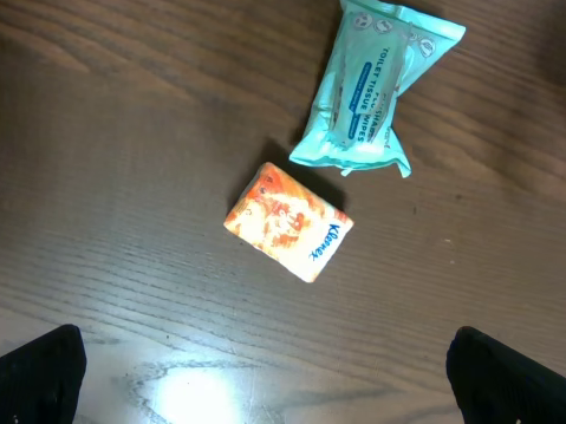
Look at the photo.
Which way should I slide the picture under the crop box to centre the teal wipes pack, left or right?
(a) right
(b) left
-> b
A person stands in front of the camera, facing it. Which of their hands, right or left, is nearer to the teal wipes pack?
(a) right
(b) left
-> b
